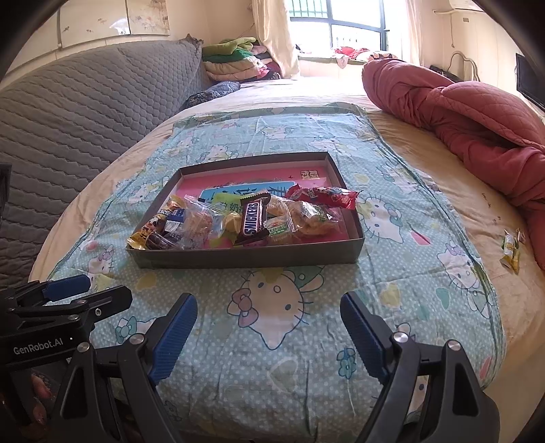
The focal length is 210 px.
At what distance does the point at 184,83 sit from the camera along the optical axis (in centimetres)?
101.7

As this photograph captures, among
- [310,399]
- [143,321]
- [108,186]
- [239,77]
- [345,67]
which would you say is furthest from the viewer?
[345,67]

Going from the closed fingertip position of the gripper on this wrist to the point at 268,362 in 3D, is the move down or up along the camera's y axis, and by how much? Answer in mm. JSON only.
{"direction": "down", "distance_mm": 73}

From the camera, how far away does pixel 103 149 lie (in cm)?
54.7

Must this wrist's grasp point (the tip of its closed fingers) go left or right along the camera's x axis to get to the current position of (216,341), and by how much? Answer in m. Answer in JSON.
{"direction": "left", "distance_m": 0.053}

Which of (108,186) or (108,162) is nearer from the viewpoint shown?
(108,186)

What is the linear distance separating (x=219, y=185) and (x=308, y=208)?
7.83 inches

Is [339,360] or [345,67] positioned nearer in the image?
[339,360]

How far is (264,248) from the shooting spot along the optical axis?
0.702 feet

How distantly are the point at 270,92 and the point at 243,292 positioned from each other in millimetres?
1152

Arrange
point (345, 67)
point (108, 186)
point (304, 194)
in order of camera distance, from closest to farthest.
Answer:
point (304, 194) < point (108, 186) < point (345, 67)

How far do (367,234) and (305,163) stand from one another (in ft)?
0.62

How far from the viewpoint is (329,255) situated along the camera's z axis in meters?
0.22

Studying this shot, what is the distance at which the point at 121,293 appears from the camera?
12.2cm

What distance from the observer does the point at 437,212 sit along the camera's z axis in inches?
10.59

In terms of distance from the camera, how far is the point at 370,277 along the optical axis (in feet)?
0.69

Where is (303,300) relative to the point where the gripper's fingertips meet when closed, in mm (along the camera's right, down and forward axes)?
(33, 27, 77)

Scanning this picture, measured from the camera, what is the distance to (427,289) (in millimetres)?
185

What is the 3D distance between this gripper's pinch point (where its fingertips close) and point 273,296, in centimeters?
8.7

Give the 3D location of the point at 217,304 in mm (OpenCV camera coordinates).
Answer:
(-56, 71, 212)

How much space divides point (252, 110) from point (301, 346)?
2.418ft

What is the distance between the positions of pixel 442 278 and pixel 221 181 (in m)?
0.39

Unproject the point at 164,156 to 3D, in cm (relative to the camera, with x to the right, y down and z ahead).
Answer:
(-30.9, -24.1, 52.4)

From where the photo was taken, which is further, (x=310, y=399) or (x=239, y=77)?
(x=239, y=77)

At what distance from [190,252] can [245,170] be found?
0.743 ft

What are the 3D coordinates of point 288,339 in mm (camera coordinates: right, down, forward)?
(17, 93, 178)

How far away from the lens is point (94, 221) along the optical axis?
33.9 cm
